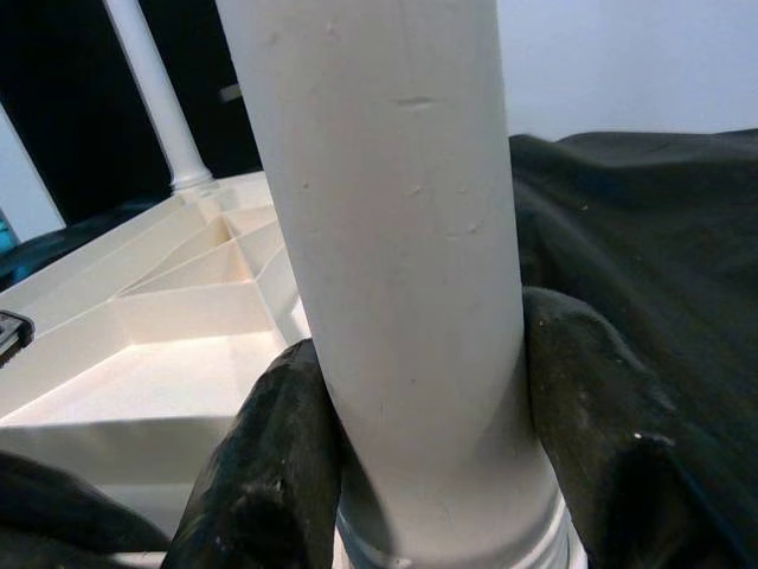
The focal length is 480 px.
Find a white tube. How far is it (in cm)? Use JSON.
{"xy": [374, 95], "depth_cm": 5.7}
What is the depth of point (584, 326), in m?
0.07
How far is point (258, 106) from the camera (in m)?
0.06
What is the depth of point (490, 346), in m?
0.07
